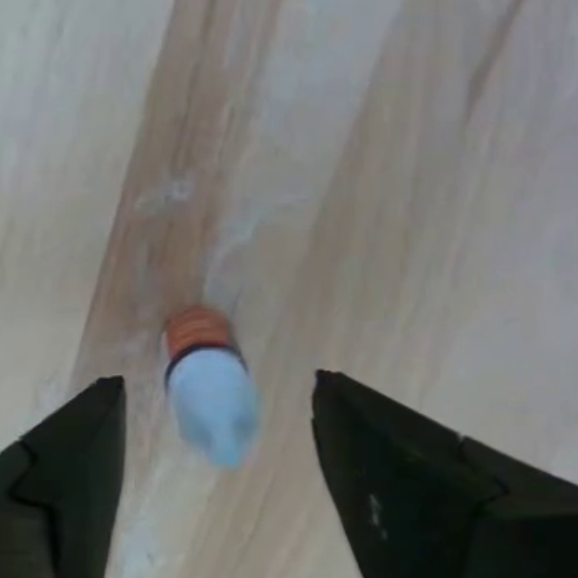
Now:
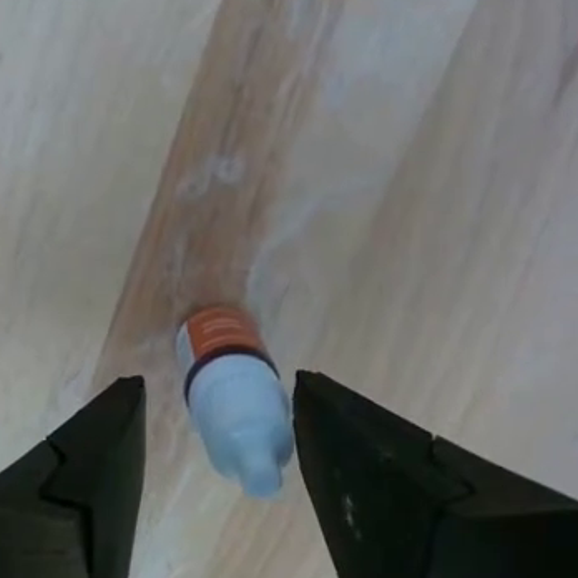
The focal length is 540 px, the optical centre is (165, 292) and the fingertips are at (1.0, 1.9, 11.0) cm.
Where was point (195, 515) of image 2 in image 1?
[172, 508]
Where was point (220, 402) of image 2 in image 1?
[192, 394]
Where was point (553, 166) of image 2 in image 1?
[473, 173]
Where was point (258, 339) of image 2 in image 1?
[226, 335]
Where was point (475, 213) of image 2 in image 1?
[407, 217]
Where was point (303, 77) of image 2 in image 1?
[239, 107]
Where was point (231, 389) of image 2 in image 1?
[202, 381]
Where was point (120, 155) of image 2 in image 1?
[83, 180]
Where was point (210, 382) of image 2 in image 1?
[184, 376]
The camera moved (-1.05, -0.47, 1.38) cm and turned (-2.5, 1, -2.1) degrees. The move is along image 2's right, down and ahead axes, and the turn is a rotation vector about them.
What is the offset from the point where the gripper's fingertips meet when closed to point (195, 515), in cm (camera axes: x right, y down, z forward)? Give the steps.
Match in image 1: (172, 508)
Lens distortion: small
Without the rotation = (172, 508) rotated by (2.5, -1, 2.1) degrees = (155, 481)
Parallax in x = 155 - 195 = -40 px
Pixels from centre = 155 - 165 = -10 px
Depth = (focal length × move right - pixels from centre × move ahead) / parallax = (540 × (-1.05) - (-10) × 1.38) / (-40) = (-567 - (-13.8)) / (-40) = -553.2 / (-40) = 13.8 cm
Right of the camera = (x - centre x) × depth / focal length = (195 - 165) × 13.8 / 540 = 0.8 cm
Down from the camera = (y - centre y) × depth / focal length = (515 - 292) × 13.8 / 540 = 5.7 cm
Offset = (right, down, depth) - fingertips = (0.8, 5.7, 13.8) - (1.0, 1.9, 11.0) = (-0.2, 3.8, 2.8) cm
Between the fingers? no
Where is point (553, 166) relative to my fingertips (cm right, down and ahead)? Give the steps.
Match in image 1: (473, 173)
Lens distortion: small
Without the rotation = (473, 173) rotated by (2.5, -1, 2.1) degrees = (468, 161)
Parallax in x = 468 - 553 = -85 px
Pixels from centre = 468 - 165 = 303 px
Depth = (focal length × move right - pixels from centre × move ahead) / parallax = (540 × (-1.05) - 303 × 1.38) / (-85) = (-567 - 418.14) / (-85) = -985.14 / (-85) = 11.6 cm
Right of the camera ≈ 8.5 cm
Down from the camera ≈ -2.7 cm
Offset = (right, down, depth) - fingertips = (8.5, -2.7, 11.6) - (1.0, 1.9, 11.0) = (7.5, -4.6, 0.6) cm
Between the fingers? no
